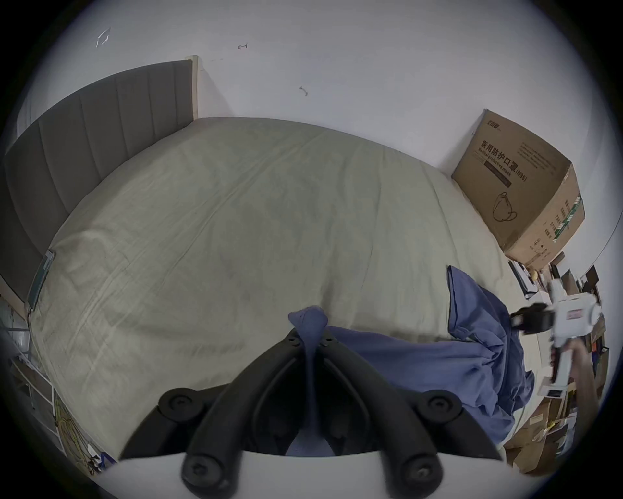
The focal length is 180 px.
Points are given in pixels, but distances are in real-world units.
Euclidean distance the point at column 354, row 141 to the point at column 431, row 178 - 37 centimeters
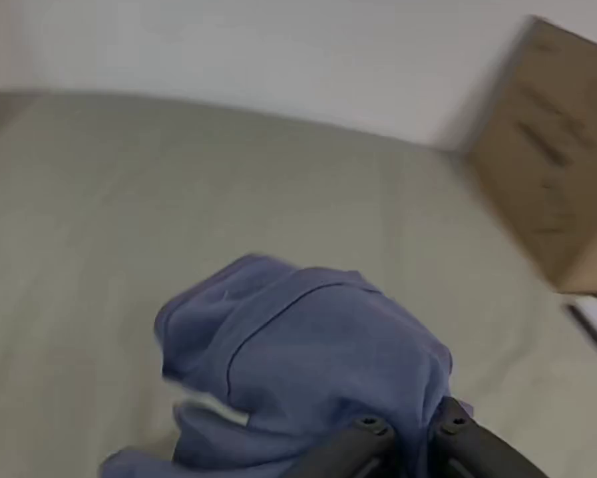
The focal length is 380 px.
Euclidean distance the point at column 486, row 170 to the point at column 172, row 151 - 81 centimeters
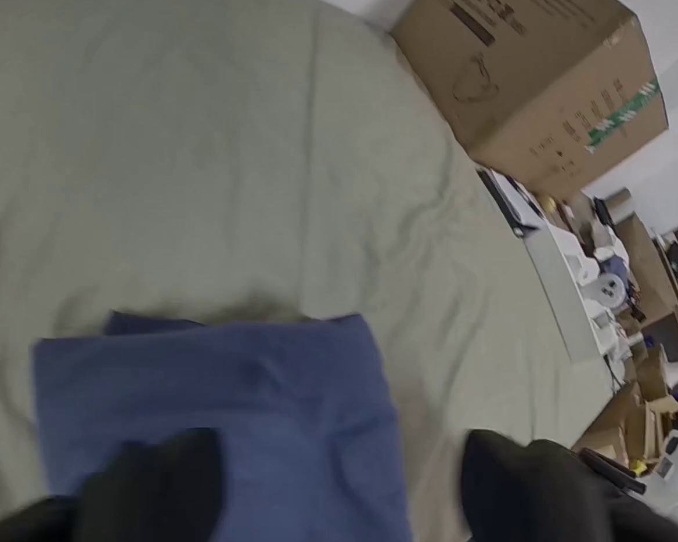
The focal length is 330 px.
Euclidean distance the point at column 489, row 367 to the point at column 345, row 209 - 26 centimeters
